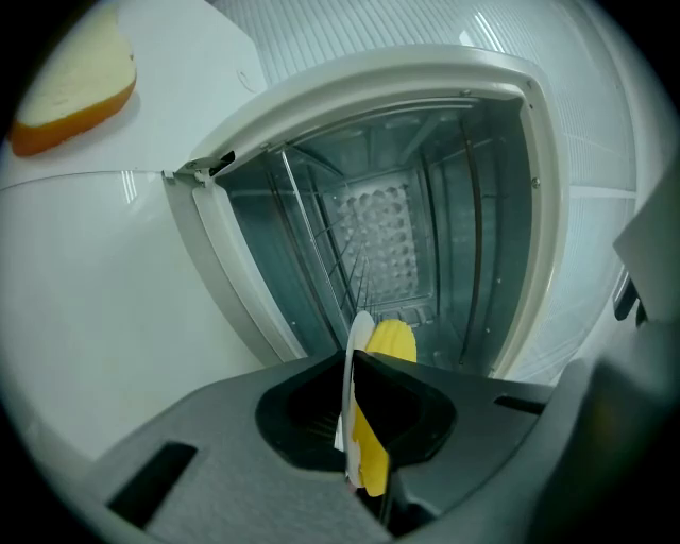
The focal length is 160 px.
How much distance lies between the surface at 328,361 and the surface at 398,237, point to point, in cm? 29.5
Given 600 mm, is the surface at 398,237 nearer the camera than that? Yes
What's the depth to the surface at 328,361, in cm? 8.5
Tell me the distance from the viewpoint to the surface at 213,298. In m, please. 0.108
